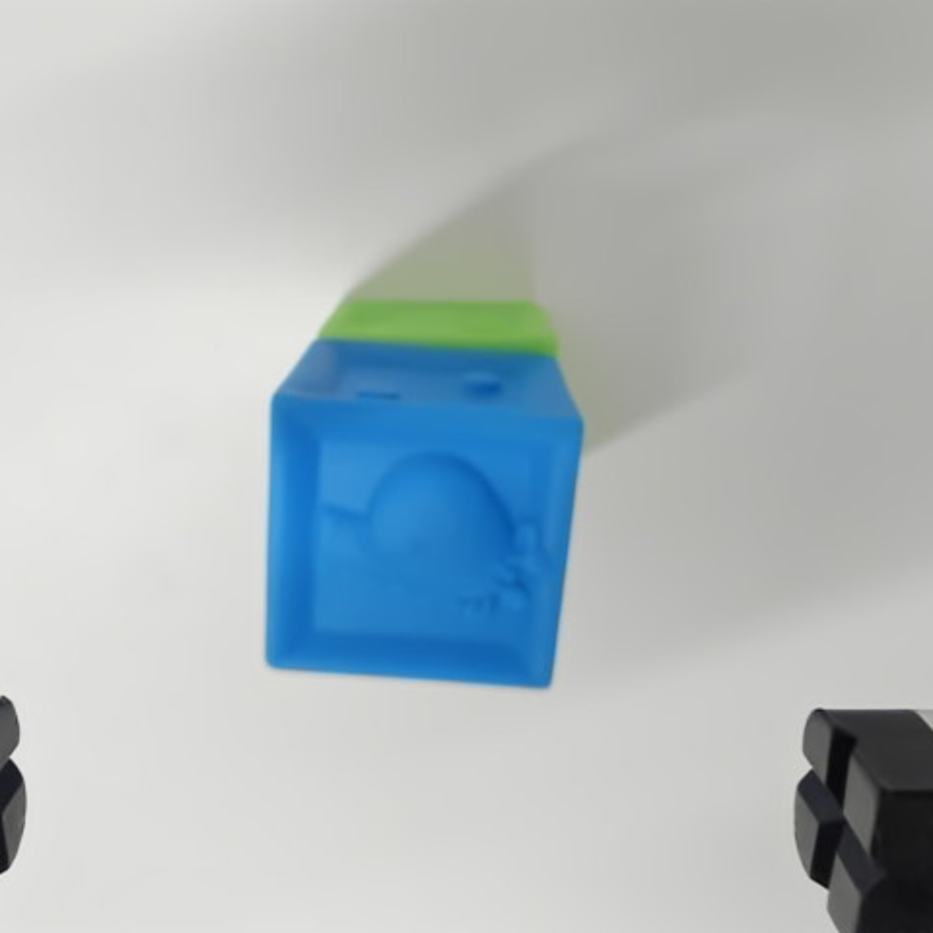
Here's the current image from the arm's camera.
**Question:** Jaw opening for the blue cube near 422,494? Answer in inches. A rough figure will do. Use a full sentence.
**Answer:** The blue cube near 422,494 is approximately 2 inches in width.

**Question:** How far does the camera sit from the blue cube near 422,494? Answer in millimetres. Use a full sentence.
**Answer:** Looking through the camera, the blue cube near 422,494 is about 174 millimetres away.

